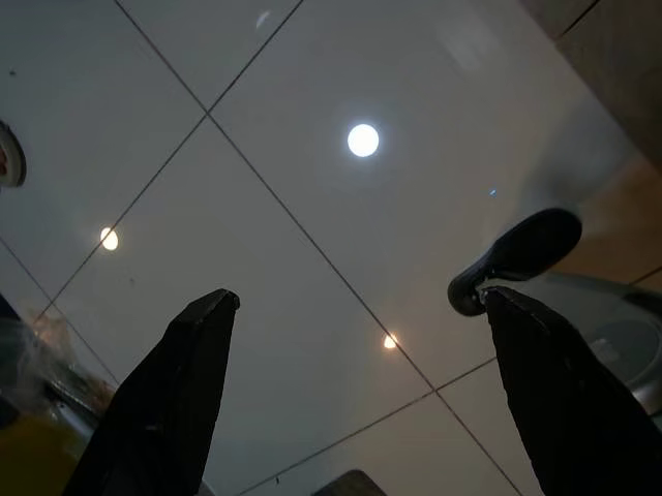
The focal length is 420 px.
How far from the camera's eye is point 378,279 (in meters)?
0.695

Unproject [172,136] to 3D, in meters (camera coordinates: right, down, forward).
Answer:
(-0.292, -0.201, 0.752)

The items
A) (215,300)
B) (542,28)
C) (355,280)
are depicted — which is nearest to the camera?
(215,300)

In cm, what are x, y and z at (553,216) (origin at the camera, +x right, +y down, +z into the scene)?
(29.2, -4.5, 56.9)

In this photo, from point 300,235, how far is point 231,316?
0.615 metres

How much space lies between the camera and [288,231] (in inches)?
28.60

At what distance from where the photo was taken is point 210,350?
0.288 feet

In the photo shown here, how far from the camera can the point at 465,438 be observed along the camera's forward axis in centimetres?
73.2

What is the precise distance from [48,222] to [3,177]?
0.125m

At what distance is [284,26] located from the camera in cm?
62.7

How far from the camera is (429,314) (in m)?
0.684

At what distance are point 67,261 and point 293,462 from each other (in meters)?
0.628

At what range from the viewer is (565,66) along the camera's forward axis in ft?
1.743

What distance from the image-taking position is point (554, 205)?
0.583 meters

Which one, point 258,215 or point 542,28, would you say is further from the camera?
point 258,215

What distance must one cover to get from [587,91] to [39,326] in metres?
1.135

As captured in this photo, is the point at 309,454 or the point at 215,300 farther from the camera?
the point at 309,454

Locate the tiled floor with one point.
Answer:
(310, 187)
